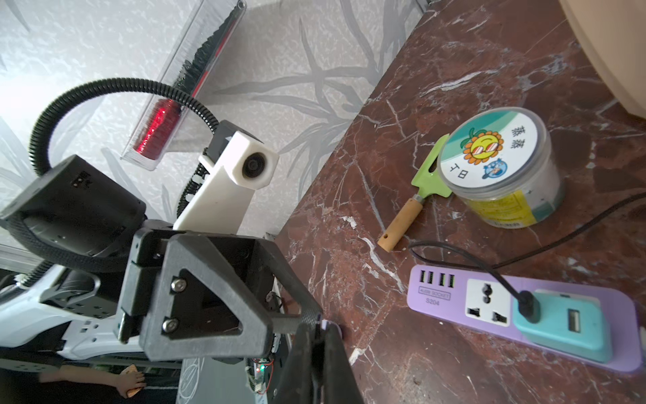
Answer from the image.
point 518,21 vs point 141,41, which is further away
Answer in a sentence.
Point 141,41 is further.
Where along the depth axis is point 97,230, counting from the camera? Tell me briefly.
Estimated at 6.5 inches.
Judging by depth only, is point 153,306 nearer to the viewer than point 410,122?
Yes.
